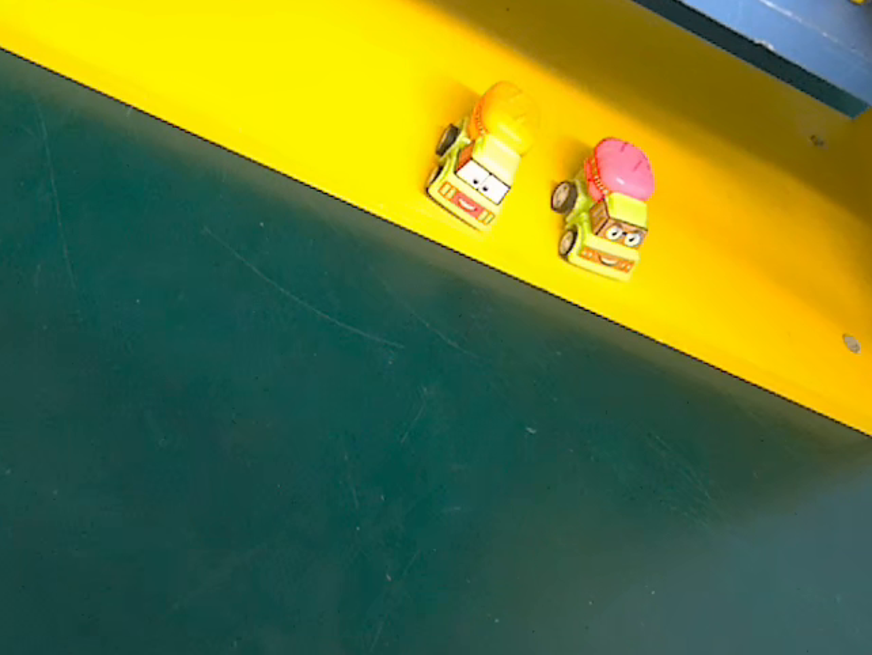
camera frame: the location of the pink-topped car seen at [609, 211] relative to the orange-topped car seen at [482, 158], as left/right, up/down, forward/back distances?
1) 5.3 cm left; 1.7 cm down; 1.3 cm forward 2) 5.3 cm right; 1.7 cm down; 1.3 cm forward
Answer: 2
From what you can see, is the pink-topped car seen at [609, 211] too wide to fit between fingers opened to 2 cm?
1) Yes 2) No
Answer: 1
